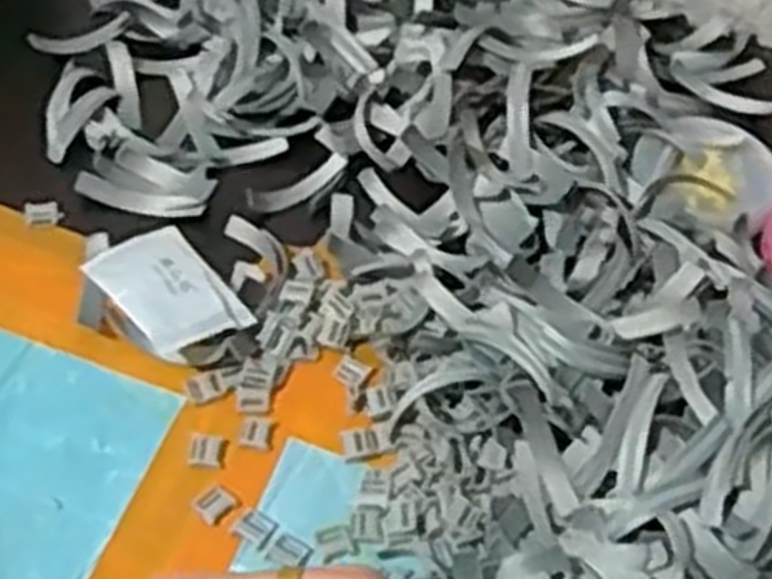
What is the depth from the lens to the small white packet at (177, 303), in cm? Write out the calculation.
Edge pixels: (83, 324), (202, 258)
Physical size across the line of sight ≈ 5.3 cm
Size in the image = √((202 - 83)² + (324 - 258)²) = 136 px
Focal length ≈ 1220 px
Distance = focal length · physical size / size in the image = 1220 · 5.3 / 136 = 47.5 cm
